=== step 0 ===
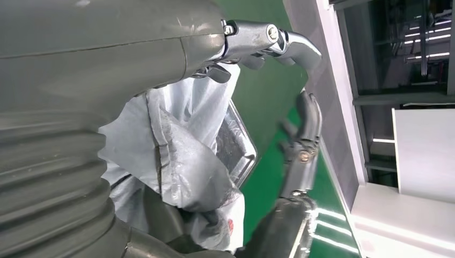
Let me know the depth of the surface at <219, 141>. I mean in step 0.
357 mm
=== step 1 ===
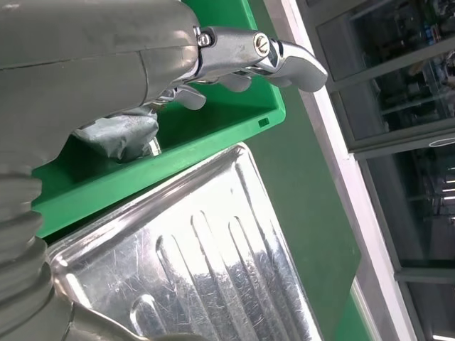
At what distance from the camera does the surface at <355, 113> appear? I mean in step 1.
3016 mm
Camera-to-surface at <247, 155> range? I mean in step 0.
398 mm
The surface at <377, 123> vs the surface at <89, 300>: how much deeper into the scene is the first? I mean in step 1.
2916 mm
